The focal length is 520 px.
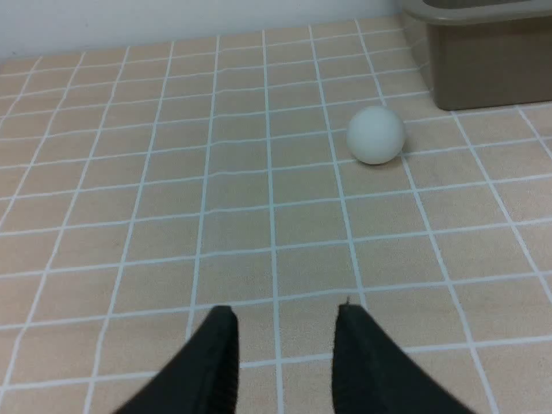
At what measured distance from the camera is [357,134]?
355 millimetres

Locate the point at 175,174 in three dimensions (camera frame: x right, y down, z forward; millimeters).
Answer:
(-75, -24, 388)

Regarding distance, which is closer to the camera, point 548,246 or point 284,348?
point 284,348

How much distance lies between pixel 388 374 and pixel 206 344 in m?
0.033

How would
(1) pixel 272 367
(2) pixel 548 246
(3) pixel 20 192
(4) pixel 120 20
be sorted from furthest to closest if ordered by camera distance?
1. (4) pixel 120 20
2. (3) pixel 20 192
3. (2) pixel 548 246
4. (1) pixel 272 367

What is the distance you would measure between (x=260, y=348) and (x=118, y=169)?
0.652 feet

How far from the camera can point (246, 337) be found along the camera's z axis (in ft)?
0.913

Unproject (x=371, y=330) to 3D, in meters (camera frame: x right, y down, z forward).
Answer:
(0.019, 0.024, 0.100)

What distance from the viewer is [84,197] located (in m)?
0.379

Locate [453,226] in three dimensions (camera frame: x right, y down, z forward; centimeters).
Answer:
(11.0, 1.2, 32.1)

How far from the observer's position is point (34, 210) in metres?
0.374

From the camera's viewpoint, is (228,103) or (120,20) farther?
(120,20)

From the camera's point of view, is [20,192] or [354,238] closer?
[354,238]

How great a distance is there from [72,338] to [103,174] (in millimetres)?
147

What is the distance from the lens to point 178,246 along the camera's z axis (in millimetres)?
333

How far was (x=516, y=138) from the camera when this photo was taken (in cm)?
37.8

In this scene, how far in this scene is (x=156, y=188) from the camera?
37.9cm

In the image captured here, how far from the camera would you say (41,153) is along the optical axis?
0.425 m

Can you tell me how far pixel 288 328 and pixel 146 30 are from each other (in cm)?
39.7

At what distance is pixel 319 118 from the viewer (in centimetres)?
42.3

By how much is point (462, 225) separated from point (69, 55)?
17.34 inches

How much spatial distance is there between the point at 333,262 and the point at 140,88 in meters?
0.279

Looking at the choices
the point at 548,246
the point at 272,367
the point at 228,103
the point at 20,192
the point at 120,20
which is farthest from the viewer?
the point at 120,20
